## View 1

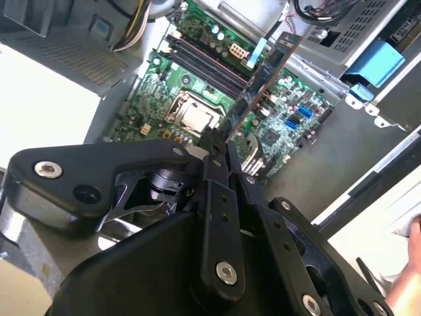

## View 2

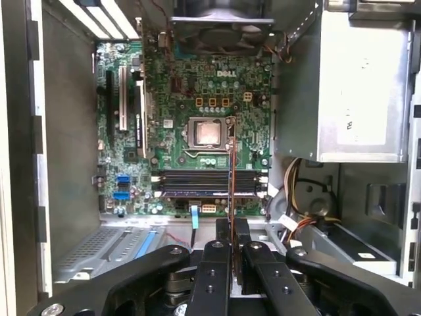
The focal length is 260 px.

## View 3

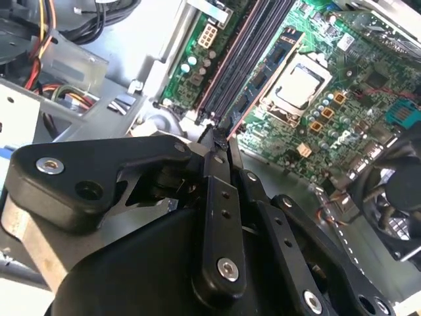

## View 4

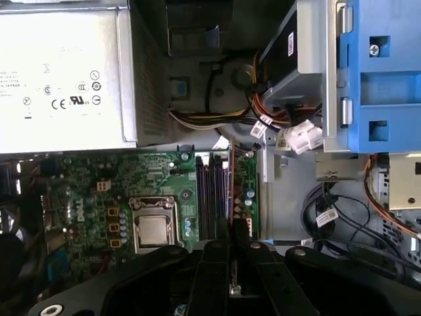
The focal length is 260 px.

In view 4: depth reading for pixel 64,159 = 0.29 m
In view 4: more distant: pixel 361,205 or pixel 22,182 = pixel 361,205
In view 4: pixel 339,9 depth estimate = 0.14 m
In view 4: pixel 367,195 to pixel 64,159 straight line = 0.32 m
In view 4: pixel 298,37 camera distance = 0.14 m
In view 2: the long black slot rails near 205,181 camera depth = 0.37 m
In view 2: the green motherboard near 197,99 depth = 0.36 m
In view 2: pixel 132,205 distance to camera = 0.38 m
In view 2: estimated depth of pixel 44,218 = 0.22 m
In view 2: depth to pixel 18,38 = 0.21 m
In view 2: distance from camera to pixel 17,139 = 0.21 m
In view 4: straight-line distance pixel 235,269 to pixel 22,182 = 0.23 m
